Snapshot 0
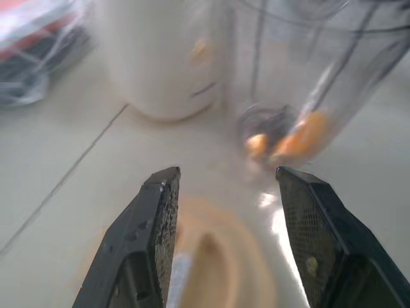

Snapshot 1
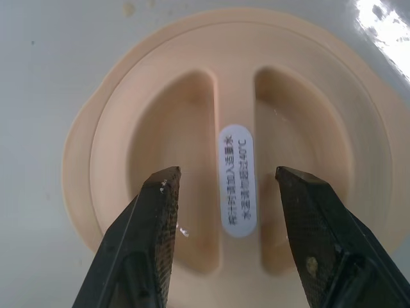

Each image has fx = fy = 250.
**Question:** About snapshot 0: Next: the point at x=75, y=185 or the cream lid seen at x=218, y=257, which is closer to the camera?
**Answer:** cream lid seen at x=218, y=257

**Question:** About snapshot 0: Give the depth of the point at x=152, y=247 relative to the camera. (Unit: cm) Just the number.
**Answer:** 6.1

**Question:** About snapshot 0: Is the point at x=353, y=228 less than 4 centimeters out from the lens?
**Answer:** No.

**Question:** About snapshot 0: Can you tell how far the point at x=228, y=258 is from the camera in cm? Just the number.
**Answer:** 19.5

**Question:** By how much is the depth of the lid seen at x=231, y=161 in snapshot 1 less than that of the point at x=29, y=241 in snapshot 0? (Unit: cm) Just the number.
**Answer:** 13.4

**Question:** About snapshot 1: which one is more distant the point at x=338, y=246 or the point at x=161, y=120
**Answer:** point at x=161, y=120

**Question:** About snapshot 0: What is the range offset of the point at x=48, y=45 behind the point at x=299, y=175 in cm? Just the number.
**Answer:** 23.3

